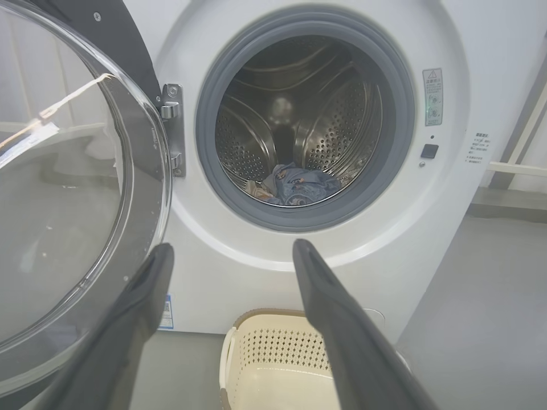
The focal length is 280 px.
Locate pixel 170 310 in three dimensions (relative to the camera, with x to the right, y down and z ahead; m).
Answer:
(-0.207, 0.214, 0.541)

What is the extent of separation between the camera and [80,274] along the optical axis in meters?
0.274

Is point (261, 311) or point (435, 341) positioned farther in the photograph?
point (435, 341)

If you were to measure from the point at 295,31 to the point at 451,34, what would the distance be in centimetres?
19.7

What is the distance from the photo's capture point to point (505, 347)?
2.240ft

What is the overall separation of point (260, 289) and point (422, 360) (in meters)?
0.392

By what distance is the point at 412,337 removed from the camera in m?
0.676

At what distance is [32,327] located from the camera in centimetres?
22.6

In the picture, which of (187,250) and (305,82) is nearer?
(187,250)

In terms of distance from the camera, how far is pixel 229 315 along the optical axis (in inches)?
22.04

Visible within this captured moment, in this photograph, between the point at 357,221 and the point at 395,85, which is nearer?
the point at 395,85

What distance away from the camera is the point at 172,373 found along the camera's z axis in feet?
1.687

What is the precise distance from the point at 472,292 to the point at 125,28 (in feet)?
3.384

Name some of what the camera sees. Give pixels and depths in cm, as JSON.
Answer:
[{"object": "cream basket", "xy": [286, 364], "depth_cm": 55.4}, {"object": "white washing machine", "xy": [229, 273], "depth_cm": 50.8}]

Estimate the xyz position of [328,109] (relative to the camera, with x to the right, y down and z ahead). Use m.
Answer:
(0.137, -0.241, 0.708)

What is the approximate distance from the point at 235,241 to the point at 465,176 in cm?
37.9

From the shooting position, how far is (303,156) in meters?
0.752

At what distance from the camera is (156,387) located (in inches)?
19.14
